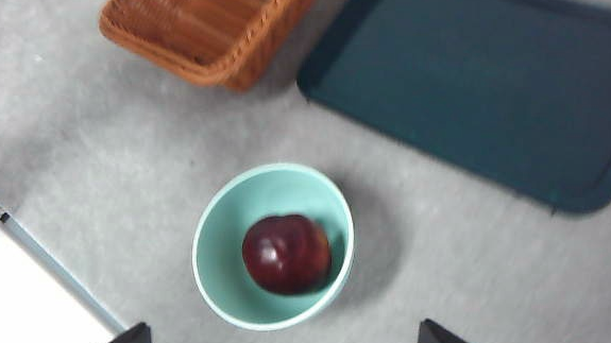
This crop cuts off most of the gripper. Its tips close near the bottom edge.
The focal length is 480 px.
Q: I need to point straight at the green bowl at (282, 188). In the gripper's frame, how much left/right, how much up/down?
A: 0.2 cm left, 3.7 cm down
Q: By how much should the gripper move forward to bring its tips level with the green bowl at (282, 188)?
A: 24.9 cm
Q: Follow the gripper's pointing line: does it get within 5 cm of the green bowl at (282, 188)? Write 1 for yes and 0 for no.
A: 1
